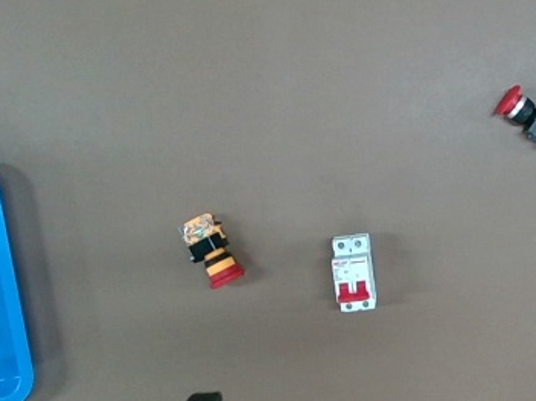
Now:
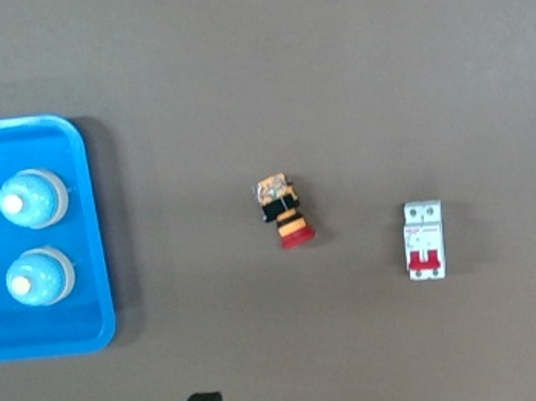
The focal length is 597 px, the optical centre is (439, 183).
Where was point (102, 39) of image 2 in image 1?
[18, 84]
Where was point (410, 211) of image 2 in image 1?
[338, 244]
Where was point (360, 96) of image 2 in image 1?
[285, 133]
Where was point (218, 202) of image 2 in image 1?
[144, 244]
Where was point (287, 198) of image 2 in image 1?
[215, 237]
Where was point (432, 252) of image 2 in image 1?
[360, 283]
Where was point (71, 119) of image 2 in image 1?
out of view
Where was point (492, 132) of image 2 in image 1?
[416, 165]
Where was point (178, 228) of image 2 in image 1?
[102, 273]
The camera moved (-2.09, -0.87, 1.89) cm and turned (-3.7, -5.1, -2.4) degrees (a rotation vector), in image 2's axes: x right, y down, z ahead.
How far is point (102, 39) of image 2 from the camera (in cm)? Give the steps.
In image 1: (18, 84)
Lens distortion: too large to triangulate
Estimated depth ≈ 63.6 cm
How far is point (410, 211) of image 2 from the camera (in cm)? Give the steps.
In image 1: (338, 244)
Lens distortion: small
Corrected for the turn = (338, 244) rotated by (3.7, 5.1, 2.4) degrees = (391, 202)
Parallax in x = 391 - 410 = -19 px
Pixels from centre = 391 - 439 = -48 px
Depth = (focal length × move right - pixels from centre × move ahead) / parallax = (597 × (-2.09) - (-48) × 1.89) / (-19) = (-1247.73 - (-90.72)) / (-19) = -1157.01 / (-19) = 60.9 cm
